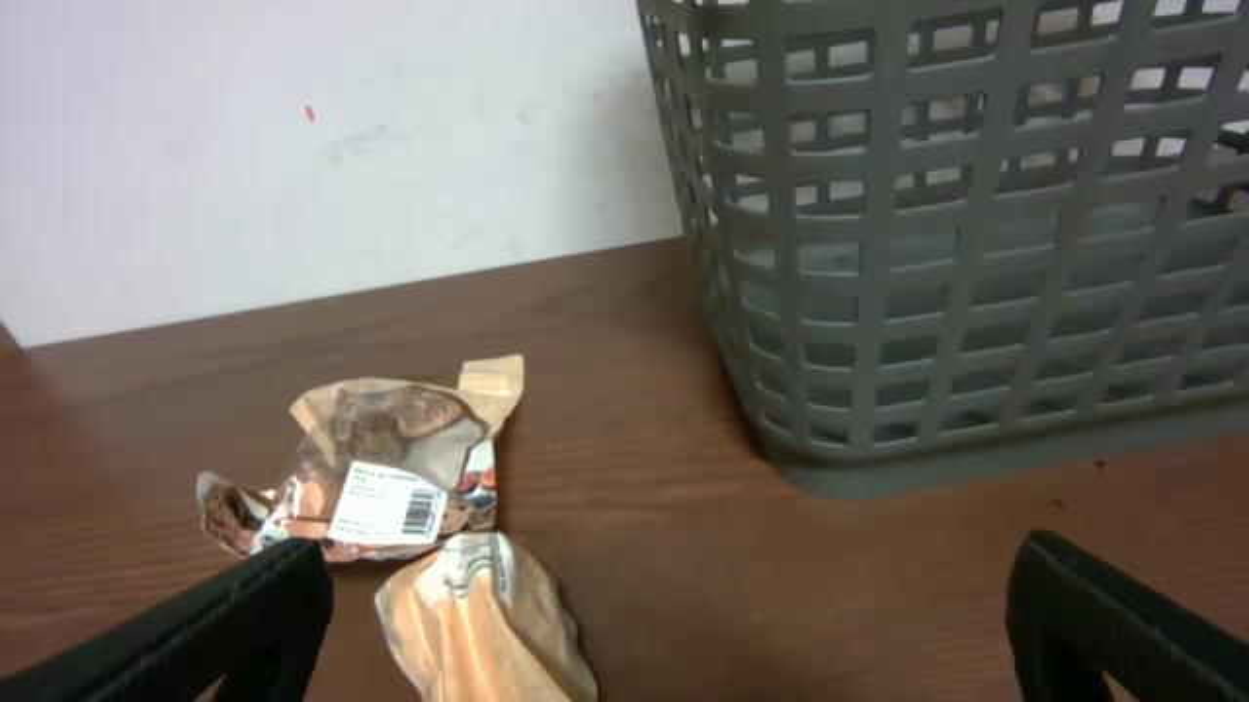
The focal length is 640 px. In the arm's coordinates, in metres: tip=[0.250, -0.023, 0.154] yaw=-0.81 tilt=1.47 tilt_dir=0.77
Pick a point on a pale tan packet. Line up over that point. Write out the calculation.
Pale tan packet: pixel (479, 626)
Where the gripper would land: below the image
Gap right in the image: about -0.066 m
Gap up in the image: about 0.073 m
Image right, in the arm's axes = (cos(yaw), sin(yaw)) = (cos(-0.81), sin(-0.81)) = (0.689, -0.724)
Image up, in the arm's axes = (-sin(yaw), cos(yaw)) = (0.724, 0.689)
Move = gap right * image right + gap up * image up = -0.066 * (0.689, -0.724) + 0.073 * (0.724, 0.689) = (0.007, 0.098) m
New position = tip + move = (0.250, -0.023) + (0.007, 0.098) = (0.257, 0.075) m
Distance to move = sqrt(0.007^2 + 0.098^2) = 0.098 m
Already lined up (within 0.02 m)? 0.098 >= 0.02, so no
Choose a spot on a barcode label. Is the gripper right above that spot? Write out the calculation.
Barcode label: pixel (393, 506)
Where the gripper would land: below the image
Gap right in the image: about -0.130 m
Gap up in the image: about 0.155 m
Image right, in the arm's axes = (cos(yaw), sin(yaw)) = (cos(-0.81), sin(-0.81)) = (0.689, -0.724)
Image up, in the arm's axes = (-sin(yaw), cos(yaw)) = (0.724, 0.689)
Move = gap right * image right + gap up * image up = -0.130 * (0.689, -0.724) + 0.155 * (0.724, 0.689) = (0.023, 0.201) m
New position = tip + move = (0.250, -0.023) + (0.023, 0.201) = (0.273, 0.178) m
Distance to move = sqrt(0.023^2 + 0.201^2) = 0.202 m
Lined up (within 0.02 m)? 0.202 >= 0.02, so no
